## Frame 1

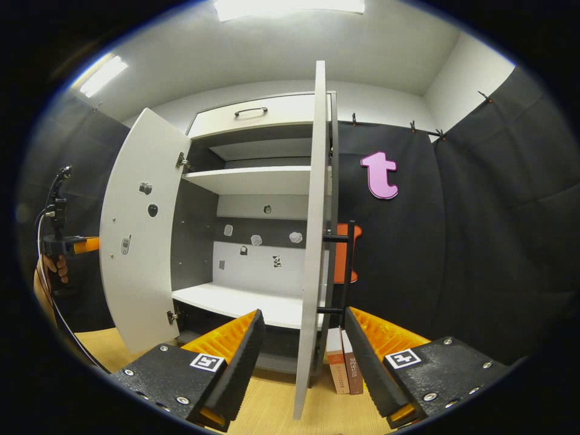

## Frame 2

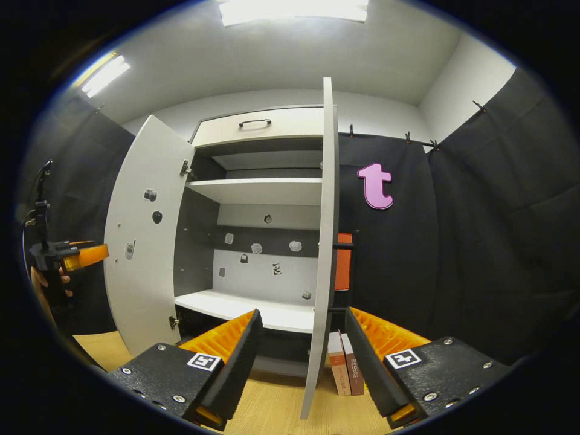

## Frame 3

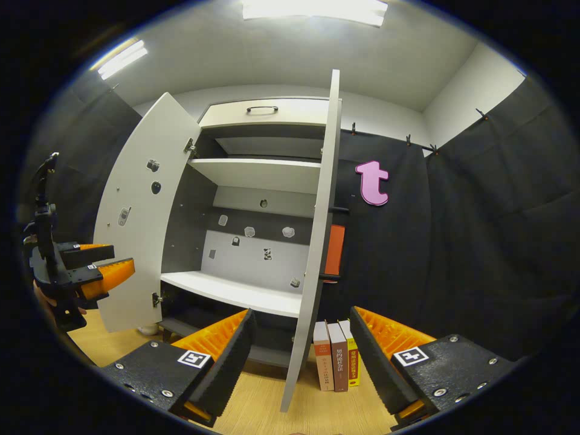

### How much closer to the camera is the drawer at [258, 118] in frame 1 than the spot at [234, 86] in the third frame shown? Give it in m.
1.37

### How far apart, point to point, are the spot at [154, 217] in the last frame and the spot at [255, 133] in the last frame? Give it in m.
0.48

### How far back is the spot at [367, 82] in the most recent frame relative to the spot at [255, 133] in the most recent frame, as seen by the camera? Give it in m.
1.00

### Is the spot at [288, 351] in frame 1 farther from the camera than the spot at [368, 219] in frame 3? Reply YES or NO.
NO.

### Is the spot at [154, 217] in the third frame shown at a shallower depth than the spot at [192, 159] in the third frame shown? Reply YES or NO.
YES.

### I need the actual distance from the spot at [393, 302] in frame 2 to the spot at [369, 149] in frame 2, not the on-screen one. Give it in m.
0.98

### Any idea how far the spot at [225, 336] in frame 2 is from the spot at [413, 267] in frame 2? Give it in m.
0.97

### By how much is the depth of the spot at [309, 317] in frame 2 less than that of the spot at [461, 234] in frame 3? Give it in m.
0.11

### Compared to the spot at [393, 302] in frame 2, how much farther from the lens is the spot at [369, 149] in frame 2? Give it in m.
0.27

